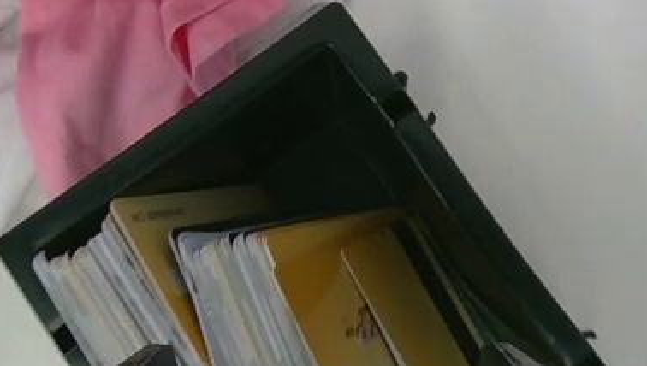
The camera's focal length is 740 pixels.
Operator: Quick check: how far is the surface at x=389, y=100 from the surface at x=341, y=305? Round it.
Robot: 6 cm
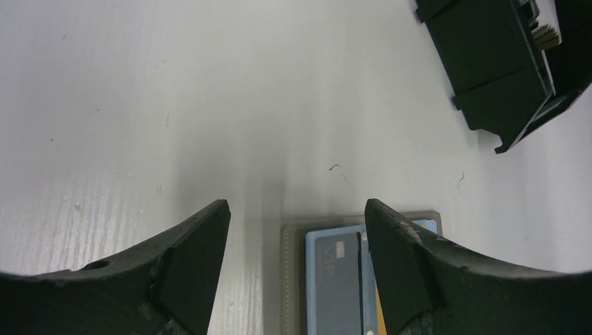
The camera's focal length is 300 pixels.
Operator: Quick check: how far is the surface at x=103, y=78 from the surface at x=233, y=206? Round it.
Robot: 11 cm
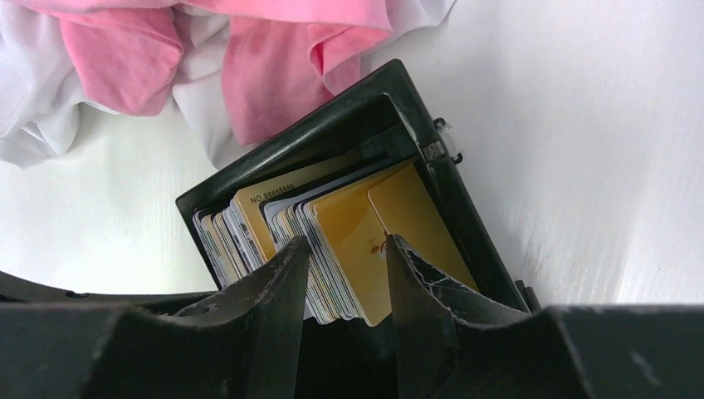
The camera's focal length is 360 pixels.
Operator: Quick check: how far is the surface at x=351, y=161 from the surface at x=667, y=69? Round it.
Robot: 16 cm
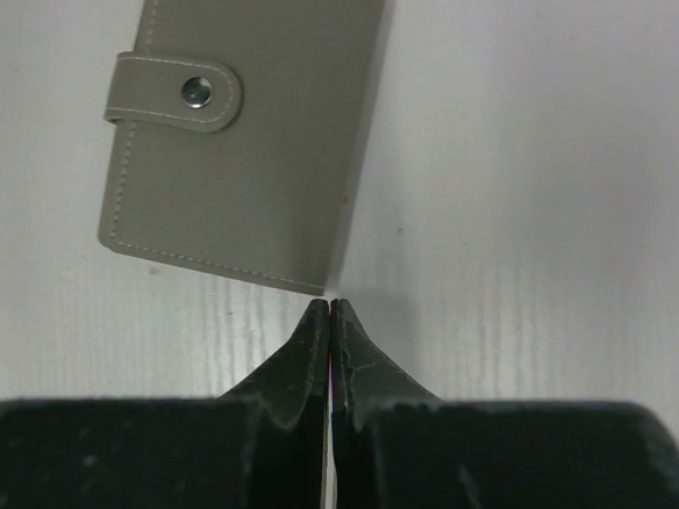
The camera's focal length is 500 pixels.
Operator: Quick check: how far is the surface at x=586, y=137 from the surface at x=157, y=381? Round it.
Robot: 16 cm
